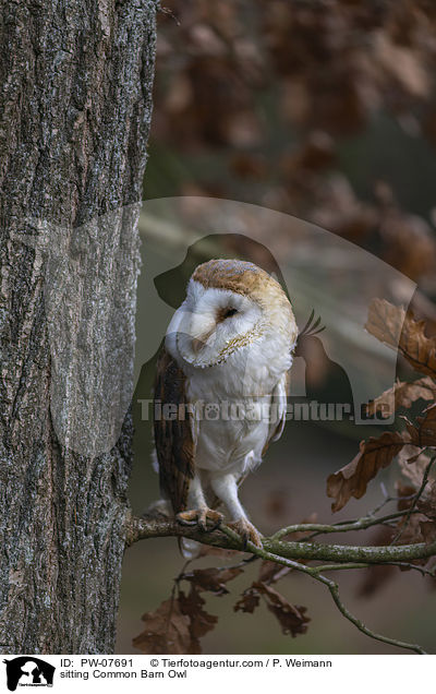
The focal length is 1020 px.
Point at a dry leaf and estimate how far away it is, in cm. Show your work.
Position in the image: (363, 467)
Opposite edges: (331, 504), (399, 433)
Apparent size = √((399 − 331)² + (504 − 433)²) = 98 px
Actual size ≈ 10.0 cm
Distance from the camera = focal length × actual size / apparent size = 1020 × 10.0 / 98 = 104.1 cm
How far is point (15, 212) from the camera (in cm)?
97.3
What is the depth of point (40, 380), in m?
0.987
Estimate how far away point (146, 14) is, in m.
1.042
